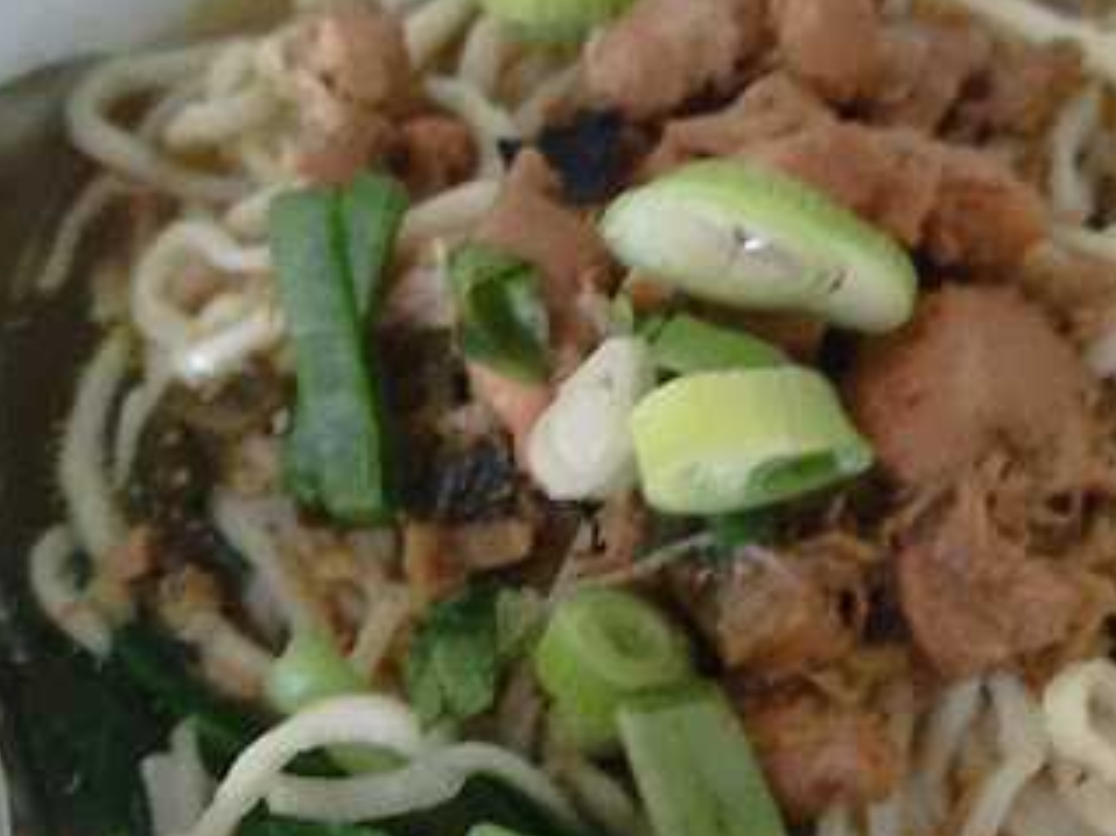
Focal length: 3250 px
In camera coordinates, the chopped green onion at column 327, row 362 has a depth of 35.8 centimeters.
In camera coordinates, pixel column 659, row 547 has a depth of 34.3 centimeters.
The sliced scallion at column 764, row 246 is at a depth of 34.0 centimeters.
